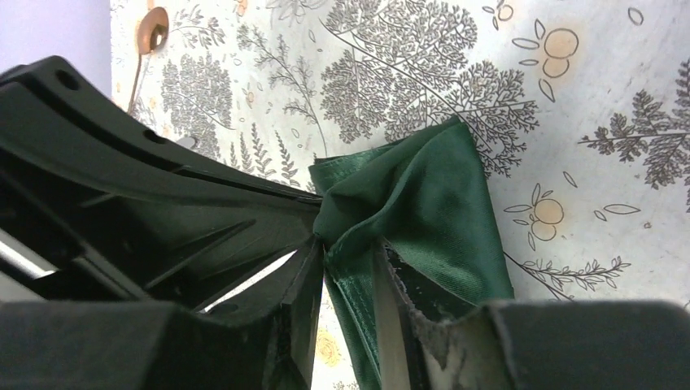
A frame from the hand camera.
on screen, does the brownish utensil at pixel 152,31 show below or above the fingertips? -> above
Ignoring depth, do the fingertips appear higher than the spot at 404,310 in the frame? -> yes
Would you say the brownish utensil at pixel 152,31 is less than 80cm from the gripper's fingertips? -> yes
